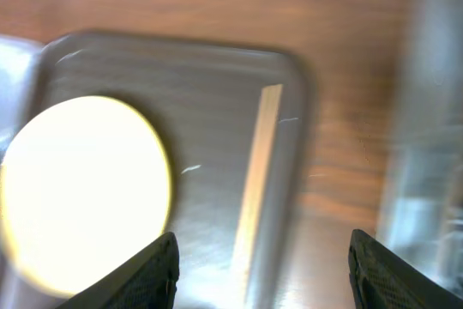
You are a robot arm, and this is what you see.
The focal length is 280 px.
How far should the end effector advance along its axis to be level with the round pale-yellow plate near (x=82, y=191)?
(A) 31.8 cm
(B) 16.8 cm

(B)

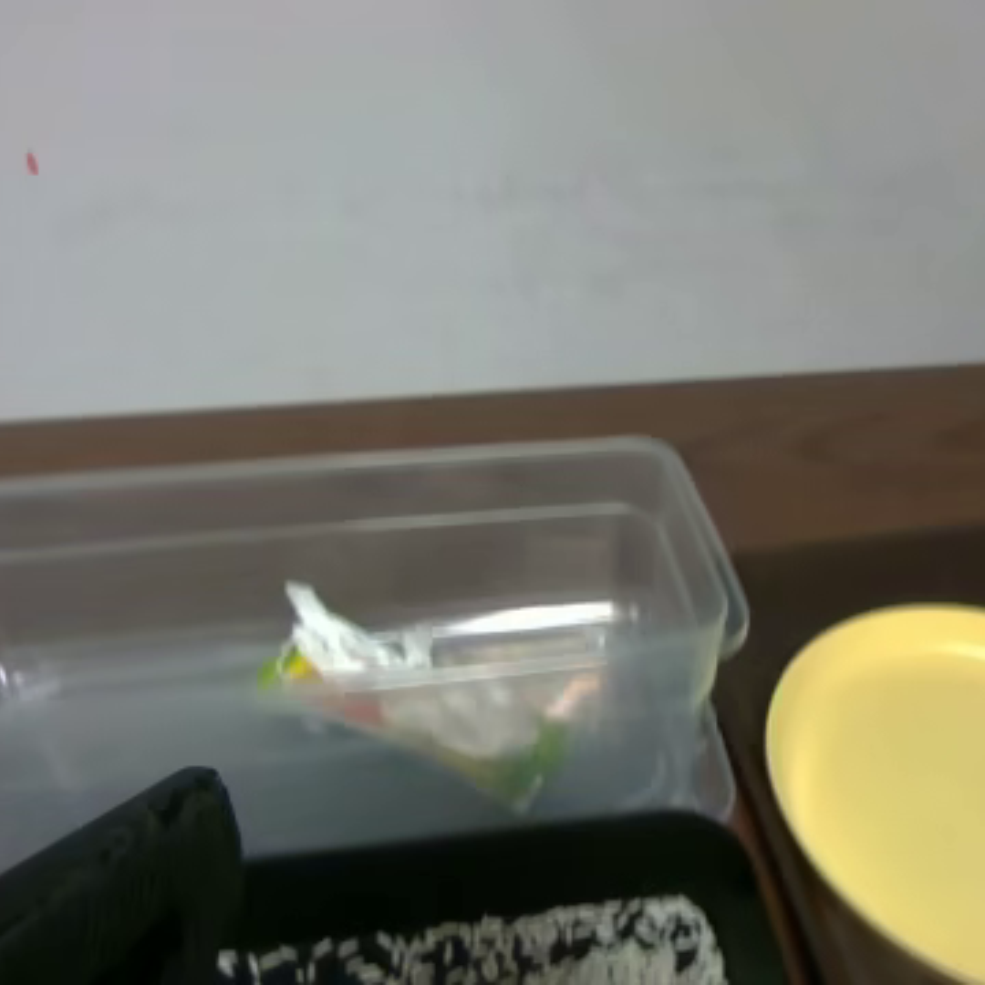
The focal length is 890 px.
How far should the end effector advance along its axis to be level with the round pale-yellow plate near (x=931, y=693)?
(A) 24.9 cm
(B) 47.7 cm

(A)

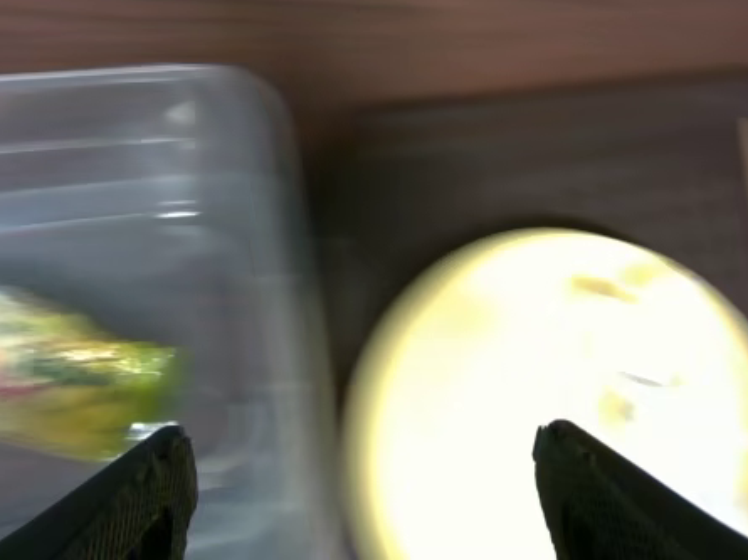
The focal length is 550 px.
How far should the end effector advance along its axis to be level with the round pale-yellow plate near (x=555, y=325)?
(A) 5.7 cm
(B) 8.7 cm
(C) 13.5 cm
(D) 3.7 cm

(C)

